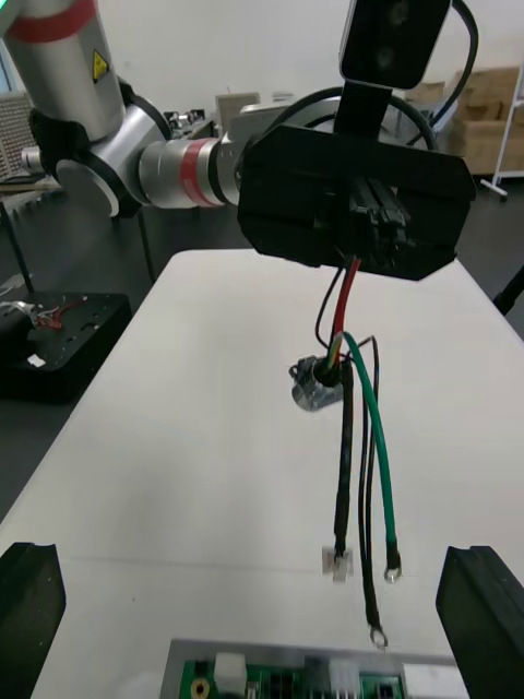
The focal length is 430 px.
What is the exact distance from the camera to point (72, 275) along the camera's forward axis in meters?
2.955

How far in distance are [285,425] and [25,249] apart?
3547 millimetres

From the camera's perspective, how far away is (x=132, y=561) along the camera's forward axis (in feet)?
1.404

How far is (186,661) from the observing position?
22.4 cm

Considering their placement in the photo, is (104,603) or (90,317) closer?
(104,603)

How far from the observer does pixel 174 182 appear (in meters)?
0.462

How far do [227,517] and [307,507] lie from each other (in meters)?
0.088

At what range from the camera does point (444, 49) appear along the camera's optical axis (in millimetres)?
3837

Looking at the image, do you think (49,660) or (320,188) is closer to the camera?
(320,188)

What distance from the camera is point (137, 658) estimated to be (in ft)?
1.164

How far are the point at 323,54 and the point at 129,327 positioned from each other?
4.185 metres

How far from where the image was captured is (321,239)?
0.740ft

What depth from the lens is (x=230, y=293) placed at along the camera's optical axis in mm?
938

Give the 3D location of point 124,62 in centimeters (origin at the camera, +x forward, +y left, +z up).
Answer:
(407.3, 125.6, 276.4)

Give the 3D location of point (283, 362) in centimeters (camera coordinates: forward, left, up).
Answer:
(71.1, -4.5, -1.9)

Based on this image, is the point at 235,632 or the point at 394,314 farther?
the point at 394,314

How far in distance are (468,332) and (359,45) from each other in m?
0.648
